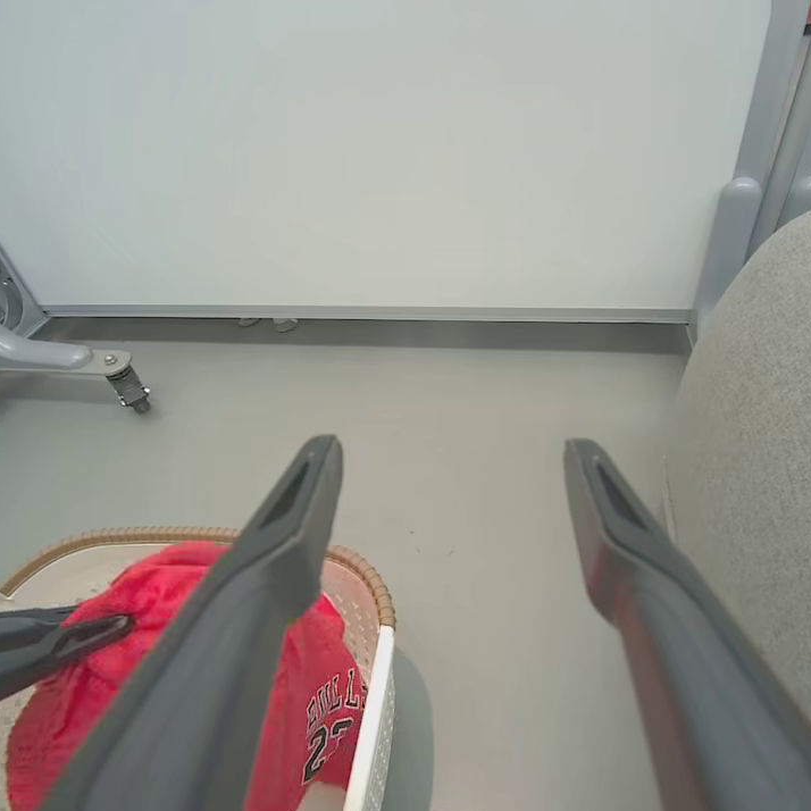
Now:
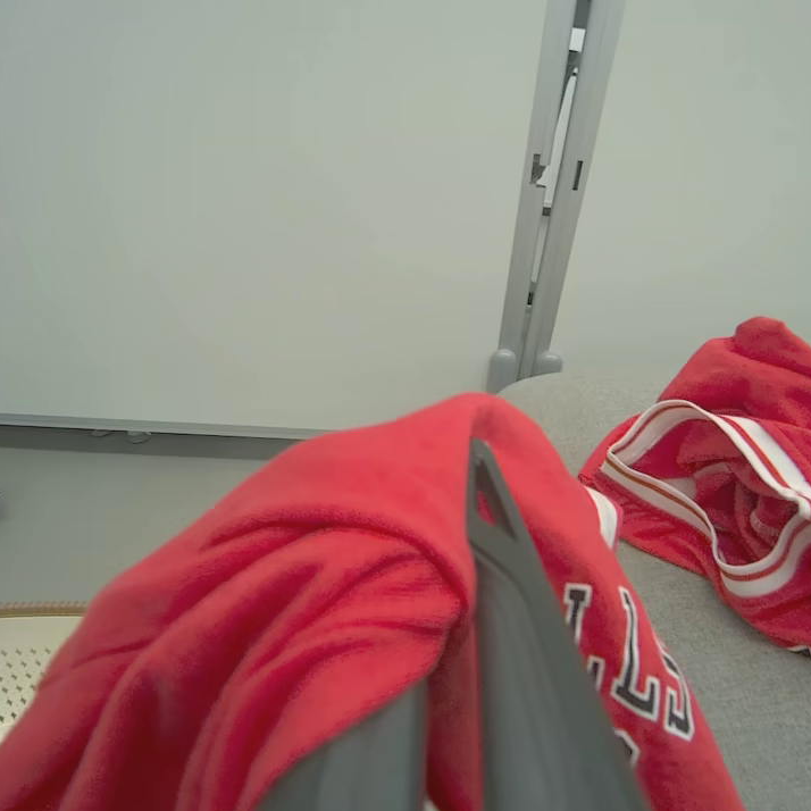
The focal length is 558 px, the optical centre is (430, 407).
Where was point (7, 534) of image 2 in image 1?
[161, 436]
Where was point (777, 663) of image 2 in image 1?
out of view
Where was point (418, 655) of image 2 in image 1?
moved
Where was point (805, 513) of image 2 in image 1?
out of view
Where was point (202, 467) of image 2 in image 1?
[352, 357]
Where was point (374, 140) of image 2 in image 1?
out of view
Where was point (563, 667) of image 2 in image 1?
on the gripper
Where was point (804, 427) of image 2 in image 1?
out of view
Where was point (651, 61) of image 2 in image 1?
out of view
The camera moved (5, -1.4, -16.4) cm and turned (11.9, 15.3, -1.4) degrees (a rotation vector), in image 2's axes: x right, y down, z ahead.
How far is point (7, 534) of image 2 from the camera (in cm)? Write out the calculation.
Match in image 1: (161, 436)
Lens distortion: too large to triangulate
Estimated depth: about 74.6 cm
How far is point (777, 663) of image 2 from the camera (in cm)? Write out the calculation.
Match in image 1: out of view, so can't triangulate
Estimated depth: about 25.5 cm
